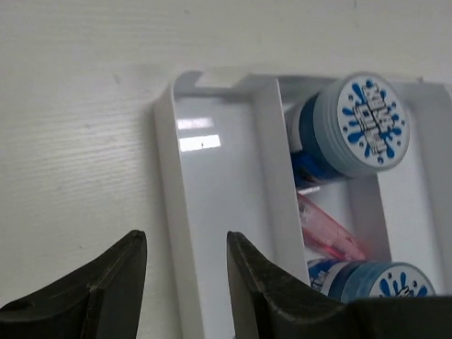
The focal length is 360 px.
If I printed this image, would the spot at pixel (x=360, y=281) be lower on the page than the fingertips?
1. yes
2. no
1.

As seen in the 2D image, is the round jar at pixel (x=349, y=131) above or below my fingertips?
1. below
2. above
2.

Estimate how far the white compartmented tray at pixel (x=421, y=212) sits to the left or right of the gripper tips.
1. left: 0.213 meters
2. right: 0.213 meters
2.

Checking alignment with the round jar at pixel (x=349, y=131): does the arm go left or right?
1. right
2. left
1.

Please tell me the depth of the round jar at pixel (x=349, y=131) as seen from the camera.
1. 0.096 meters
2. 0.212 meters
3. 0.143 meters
2.

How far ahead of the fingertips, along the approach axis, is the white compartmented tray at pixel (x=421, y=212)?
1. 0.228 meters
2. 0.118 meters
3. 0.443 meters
2.

